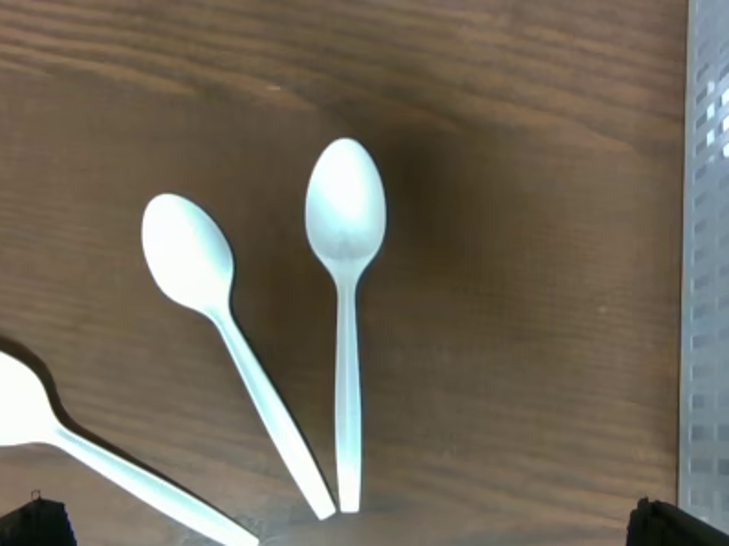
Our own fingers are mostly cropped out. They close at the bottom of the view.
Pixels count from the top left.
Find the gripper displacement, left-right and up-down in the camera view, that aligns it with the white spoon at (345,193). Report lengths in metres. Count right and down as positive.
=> (+0.001, -0.004)
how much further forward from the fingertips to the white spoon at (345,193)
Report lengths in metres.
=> 0.205
